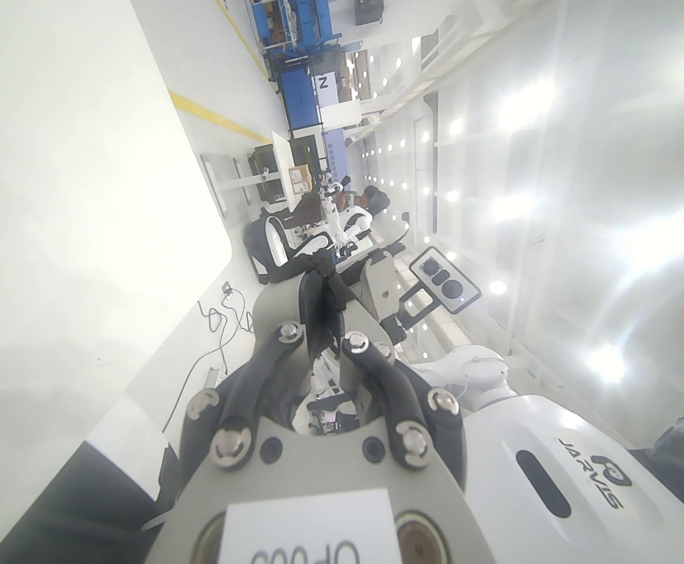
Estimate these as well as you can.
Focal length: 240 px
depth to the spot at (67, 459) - 0.2 m
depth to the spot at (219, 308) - 1.7 m
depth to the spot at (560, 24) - 3.3 m
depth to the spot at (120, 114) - 0.4 m
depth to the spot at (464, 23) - 4.5 m
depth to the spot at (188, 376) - 1.3 m
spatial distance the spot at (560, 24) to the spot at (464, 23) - 1.9 m
